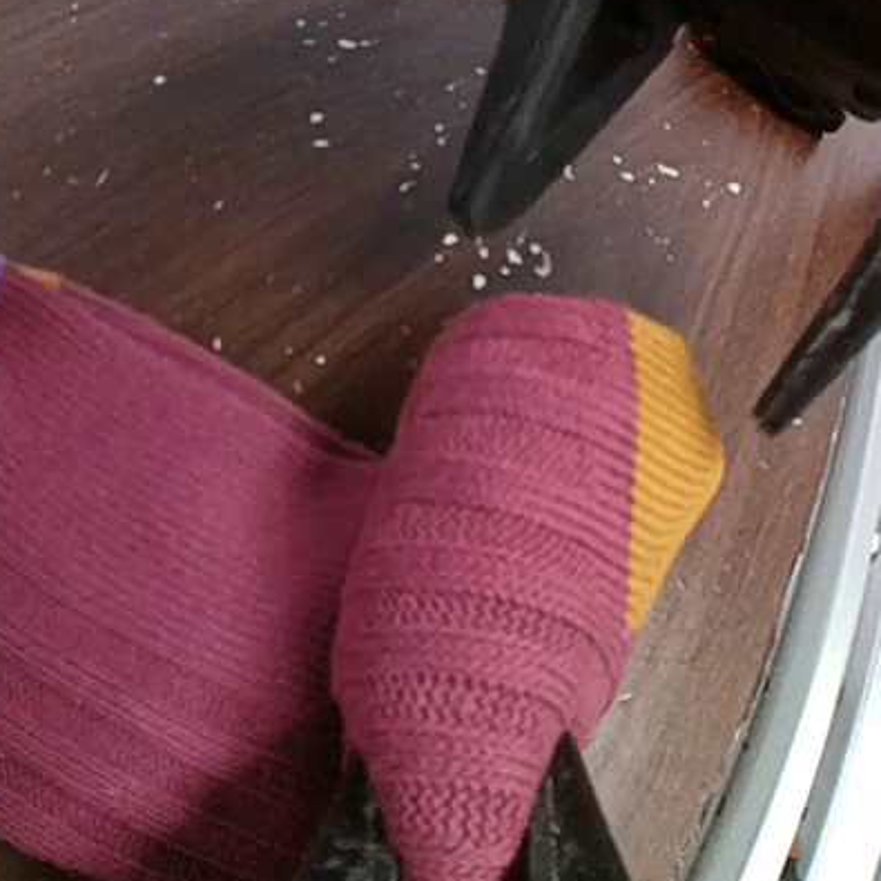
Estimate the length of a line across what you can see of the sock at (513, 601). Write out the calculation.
Physical span ~ 3.7 cm
Opposite edges: (363, 527), (626, 656)
Apparent span = sqrt((626 - 363)**2 + (656 - 527)**2) = 293 px
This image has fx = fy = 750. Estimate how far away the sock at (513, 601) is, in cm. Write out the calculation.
Depth = focal length * physical span / apparent span = 750 * 3.7 / 293 = 9.5 cm
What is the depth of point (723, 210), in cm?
23.8
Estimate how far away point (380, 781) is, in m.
0.069
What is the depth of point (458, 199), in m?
0.124
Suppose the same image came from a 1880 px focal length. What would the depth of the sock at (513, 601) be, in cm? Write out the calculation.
Depth = focal length * physical span / apparent span = 1880 * 3.7 / 293 = 23.7 cm
